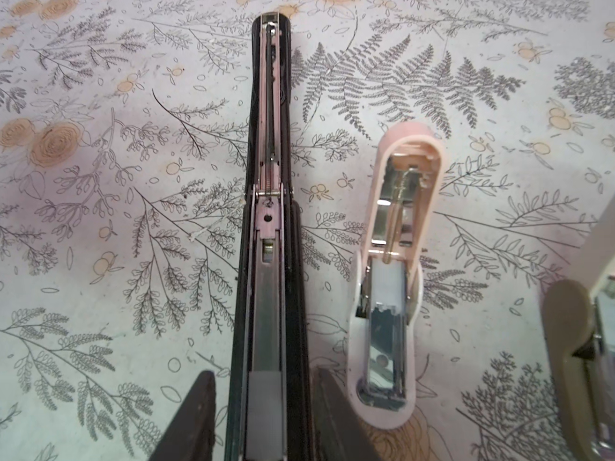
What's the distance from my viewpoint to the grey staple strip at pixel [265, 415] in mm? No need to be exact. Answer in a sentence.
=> The depth of the grey staple strip at pixel [265, 415] is 114 mm.
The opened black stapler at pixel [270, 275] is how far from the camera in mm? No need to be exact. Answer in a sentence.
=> In this image, the depth of the opened black stapler at pixel [270, 275] is roughly 139 mm.
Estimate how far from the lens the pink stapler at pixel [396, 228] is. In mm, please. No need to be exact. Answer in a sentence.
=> The estimated depth of the pink stapler at pixel [396, 228] from the camera is 135 mm.
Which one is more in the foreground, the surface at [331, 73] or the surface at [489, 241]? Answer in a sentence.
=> Between the surface at [331, 73] and the surface at [489, 241], the one that comes first in depth is the surface at [489, 241].
